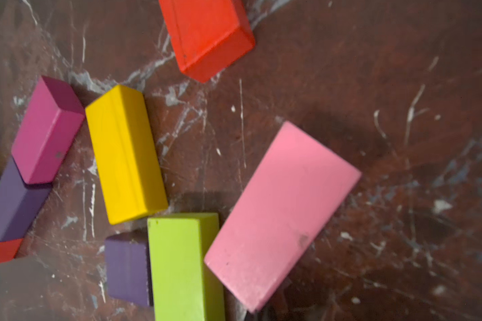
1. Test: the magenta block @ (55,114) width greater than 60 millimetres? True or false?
False.
